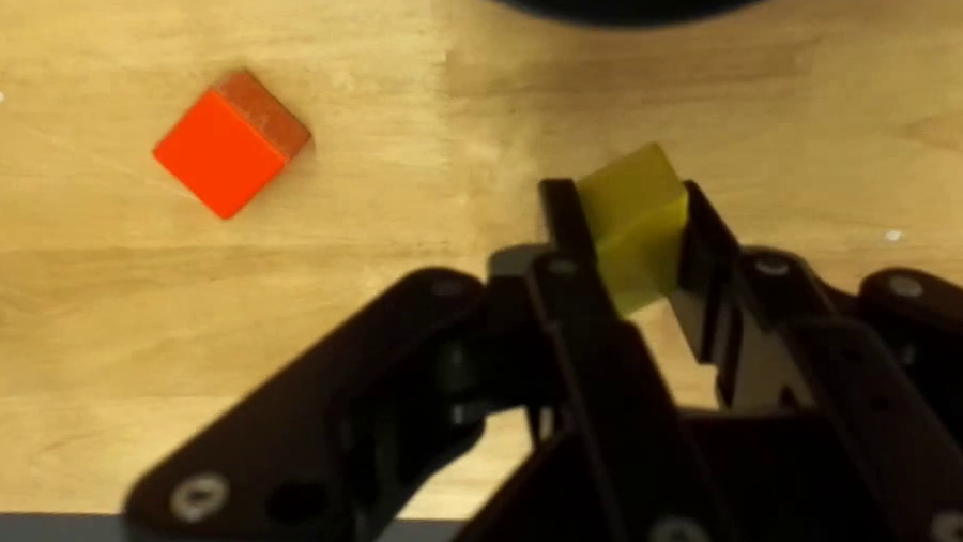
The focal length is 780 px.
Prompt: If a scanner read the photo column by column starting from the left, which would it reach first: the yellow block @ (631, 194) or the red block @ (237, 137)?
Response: the red block

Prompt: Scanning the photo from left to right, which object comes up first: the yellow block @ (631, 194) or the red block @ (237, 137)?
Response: the red block

